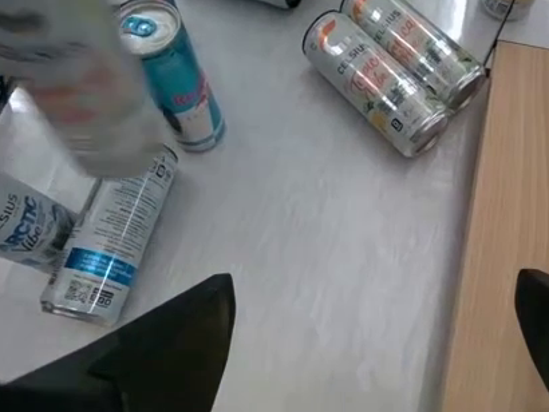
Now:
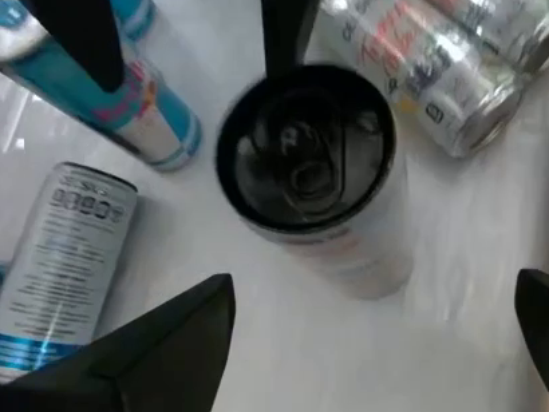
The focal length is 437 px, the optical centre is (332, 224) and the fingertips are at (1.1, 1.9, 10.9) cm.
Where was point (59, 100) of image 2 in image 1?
[153, 89]
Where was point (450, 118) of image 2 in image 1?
[406, 129]
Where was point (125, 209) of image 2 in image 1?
[171, 174]
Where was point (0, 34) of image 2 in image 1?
[133, 39]
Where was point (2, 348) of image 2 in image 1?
[84, 258]
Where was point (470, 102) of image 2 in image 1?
[418, 120]
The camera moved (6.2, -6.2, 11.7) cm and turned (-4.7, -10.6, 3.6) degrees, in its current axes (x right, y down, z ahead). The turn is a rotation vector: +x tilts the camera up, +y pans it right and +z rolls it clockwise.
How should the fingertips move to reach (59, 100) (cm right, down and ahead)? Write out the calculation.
Same point in image 1: (153, 89)
Lens distortion: small
Corrected for the turn = (153, 89) rotated by (4.7, 10.6, -3.6) degrees = (229, 67)
Shift in x = 229 - 59 = 170 px
Pixels from centre = 229 - 332 = -103 px
Depth = (focal length * move right - pixels from centre * move ahead) / shift = (437 * 6.2 - (-103) * 11.7) / 170 = (2709.4 - (-1205.1)) / 170 = 3914.5 / 170 = 23.0 cm
Right of the camera: about -14.5 cm
Down from the camera: about -6.6 cm
From the fingertips = (right, down, depth) - fingertips = (-14.5, -6.6, 23.0) - (1.1, 1.9, 10.9) = (-15.6, -8.5, 12.1) cm
Is that point where the fingertips would close? no
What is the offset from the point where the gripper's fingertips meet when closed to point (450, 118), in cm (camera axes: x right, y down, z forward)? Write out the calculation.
Same point in image 1: (406, 129)
Lens distortion: small
Corrected for the turn = (406, 129) rotated by (4.7, 10.6, -3.6) degrees = (488, 77)
Shift in y = 77 - 118 = -41 px
Pixels from centre = 77 - 224 = -147 px
Depth = (focal length * move down - pixels from centre * move ahead) / shift = (437 * (-6.2) - (-147) * 11.7) / (-41) = (-2709.4 - (-1719.9)) / (-41) = -989.5 / (-41) = 24.1 cm
Right of the camera = (x - centre x) * depth / focal length = (450 - 332) * 24.1 / 437 = 6.5 cm
Down from the camera = (y - centre y) * depth / focal length = (118 - 224) * 24.1 / 437 = -5.8 cm
From the fingertips = (right, down, depth) - fingertips = (6.5, -5.8, 24.1) - (1.1, 1.9, 10.9) = (5.4, -7.7, 13.2) cm
Is that point where the fingertips would close? no
